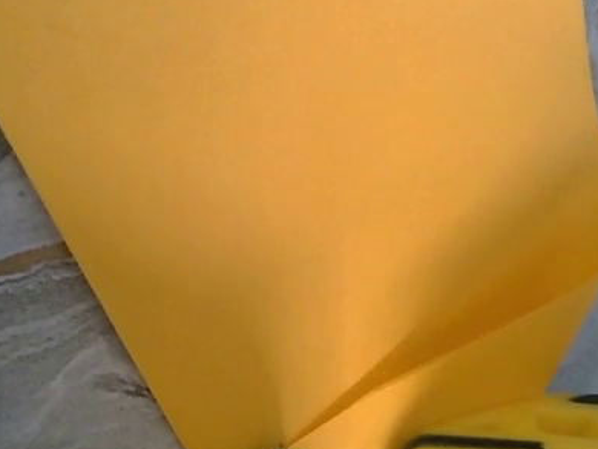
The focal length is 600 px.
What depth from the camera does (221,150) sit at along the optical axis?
0.245ft

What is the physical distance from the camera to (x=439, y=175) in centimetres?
9.7

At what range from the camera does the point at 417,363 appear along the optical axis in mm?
103

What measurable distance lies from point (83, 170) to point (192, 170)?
0.013 metres

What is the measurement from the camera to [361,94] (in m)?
0.084

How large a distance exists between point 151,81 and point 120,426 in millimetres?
43

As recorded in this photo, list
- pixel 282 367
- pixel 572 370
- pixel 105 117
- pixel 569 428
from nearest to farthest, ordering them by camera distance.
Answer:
pixel 105 117 → pixel 282 367 → pixel 569 428 → pixel 572 370

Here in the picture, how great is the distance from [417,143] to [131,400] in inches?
2.18

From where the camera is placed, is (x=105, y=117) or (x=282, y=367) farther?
(x=282, y=367)

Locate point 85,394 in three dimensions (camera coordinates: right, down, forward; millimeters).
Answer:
(-26, 21, 72)

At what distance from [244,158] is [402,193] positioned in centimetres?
2.8

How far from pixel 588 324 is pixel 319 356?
7.6 centimetres

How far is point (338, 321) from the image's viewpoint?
91mm

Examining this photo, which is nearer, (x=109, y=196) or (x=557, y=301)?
(x=109, y=196)

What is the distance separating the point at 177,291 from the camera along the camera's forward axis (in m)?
0.075

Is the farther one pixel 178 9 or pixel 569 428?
pixel 569 428

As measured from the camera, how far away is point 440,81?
0.304 ft

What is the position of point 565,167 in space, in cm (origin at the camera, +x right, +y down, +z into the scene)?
(4.9, -1.0, 11.4)

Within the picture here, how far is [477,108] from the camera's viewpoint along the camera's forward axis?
0.322 feet

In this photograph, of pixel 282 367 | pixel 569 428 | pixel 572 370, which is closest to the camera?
pixel 282 367

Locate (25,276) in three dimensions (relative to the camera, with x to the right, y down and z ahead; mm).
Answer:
(-30, 6, 65)

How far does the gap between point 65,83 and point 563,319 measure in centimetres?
10.7

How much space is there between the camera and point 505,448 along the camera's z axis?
3.88 inches
